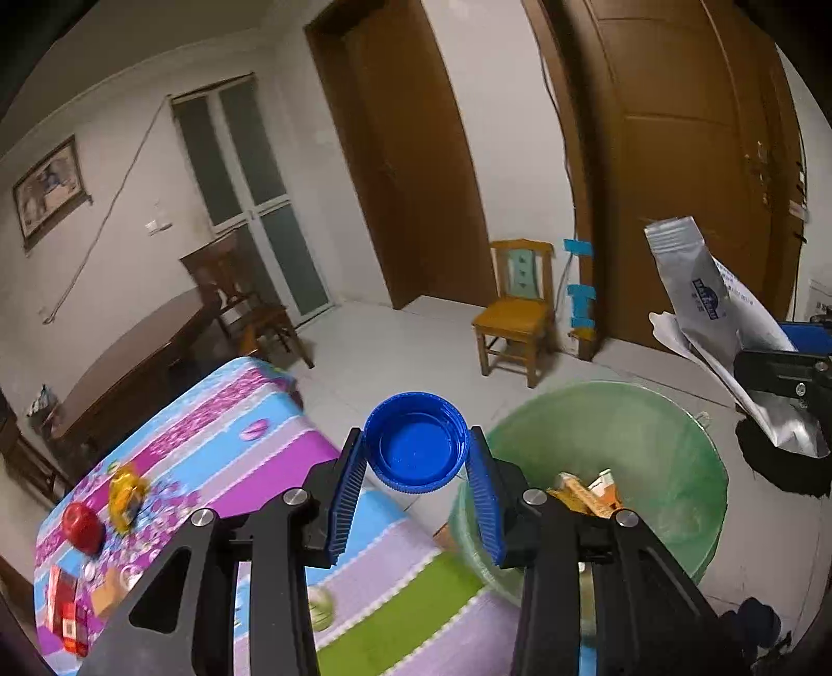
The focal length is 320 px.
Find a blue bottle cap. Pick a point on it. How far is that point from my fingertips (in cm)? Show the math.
Where the fingertips would meet: at (415, 437), depth ≈ 13.1 cm
Blue bottle cap: at (417, 440), depth ≈ 12.0 cm
Forward = object depth - fingertip depth = 12.0 - 13.1 = -1.1 cm
Right of the fingertips ≈ 0.1 cm
Down from the fingertips ≈ -0.2 cm
Distance = √(forward² + right² + down²) = √((-1.1)² + 0.1² + (-0.2)²) = 1.1 cm
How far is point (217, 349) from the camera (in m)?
1.550
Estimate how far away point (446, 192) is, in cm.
148.4
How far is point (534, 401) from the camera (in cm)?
29.3
